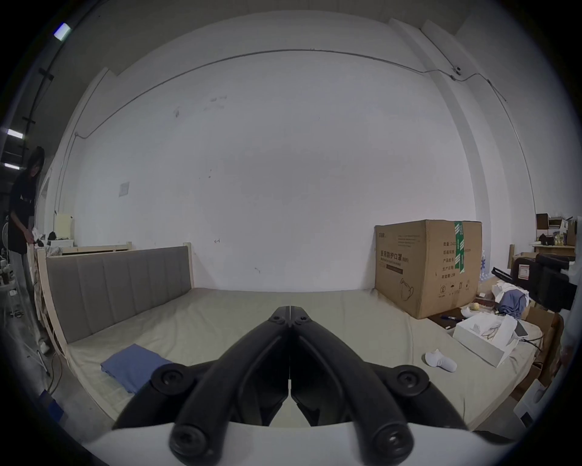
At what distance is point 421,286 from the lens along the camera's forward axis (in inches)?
25.95

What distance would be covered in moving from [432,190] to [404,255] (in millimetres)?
959

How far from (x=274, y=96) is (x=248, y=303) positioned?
1.796 metres

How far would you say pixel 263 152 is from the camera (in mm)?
1301

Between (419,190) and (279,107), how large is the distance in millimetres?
1476

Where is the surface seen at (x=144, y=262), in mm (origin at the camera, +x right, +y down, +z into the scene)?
(-864, 168, 762)

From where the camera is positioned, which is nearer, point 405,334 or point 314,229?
point 405,334

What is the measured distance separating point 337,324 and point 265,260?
0.738m

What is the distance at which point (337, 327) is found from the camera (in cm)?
68.8

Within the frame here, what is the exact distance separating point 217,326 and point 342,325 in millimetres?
589

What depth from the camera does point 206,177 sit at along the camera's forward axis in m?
1.317

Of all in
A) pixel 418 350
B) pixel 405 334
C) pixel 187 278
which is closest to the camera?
pixel 418 350

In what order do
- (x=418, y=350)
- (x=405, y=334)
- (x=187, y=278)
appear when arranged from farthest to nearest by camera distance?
(x=187, y=278), (x=405, y=334), (x=418, y=350)

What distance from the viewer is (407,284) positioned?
781 mm

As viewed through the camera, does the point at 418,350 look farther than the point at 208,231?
No

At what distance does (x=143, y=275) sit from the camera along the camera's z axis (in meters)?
0.739

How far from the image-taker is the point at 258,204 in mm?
1297

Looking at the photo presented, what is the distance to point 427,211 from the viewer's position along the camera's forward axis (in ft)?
4.048

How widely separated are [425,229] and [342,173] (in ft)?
2.622

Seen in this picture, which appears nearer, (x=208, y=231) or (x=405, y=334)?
(x=405, y=334)

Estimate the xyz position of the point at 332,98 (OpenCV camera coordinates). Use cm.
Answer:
(38.7, -128.9, 128.4)

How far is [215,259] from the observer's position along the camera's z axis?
1.306 meters

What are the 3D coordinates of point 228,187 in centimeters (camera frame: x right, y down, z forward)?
(-51.5, -37.4, 130.9)
